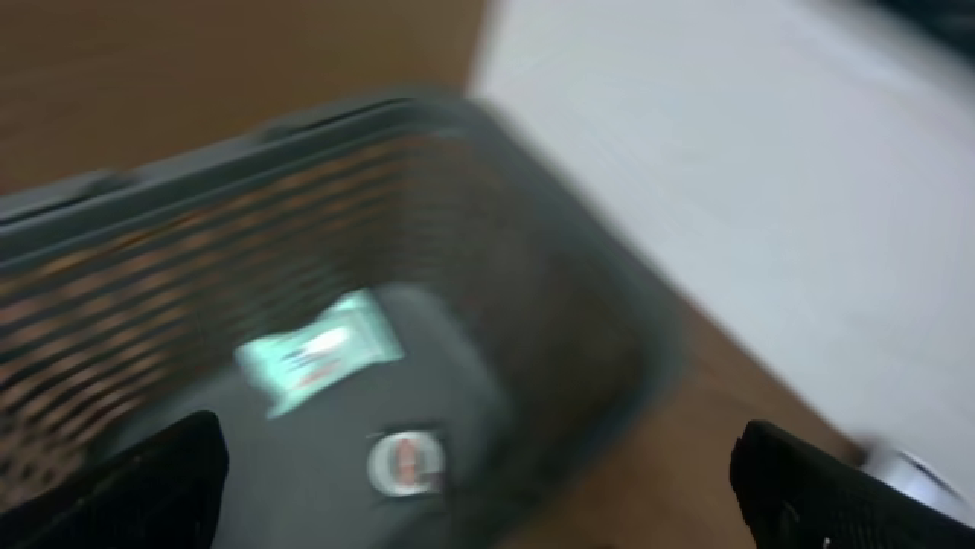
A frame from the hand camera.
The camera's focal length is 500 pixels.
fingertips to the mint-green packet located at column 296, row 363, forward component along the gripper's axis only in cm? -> 32.1 cm
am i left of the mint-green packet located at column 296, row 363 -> No
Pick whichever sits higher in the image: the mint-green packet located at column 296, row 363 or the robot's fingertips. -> The mint-green packet located at column 296, row 363
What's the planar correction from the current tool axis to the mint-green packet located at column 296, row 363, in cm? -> 19.0 cm left / 21.6 cm down
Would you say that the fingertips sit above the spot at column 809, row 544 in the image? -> Yes
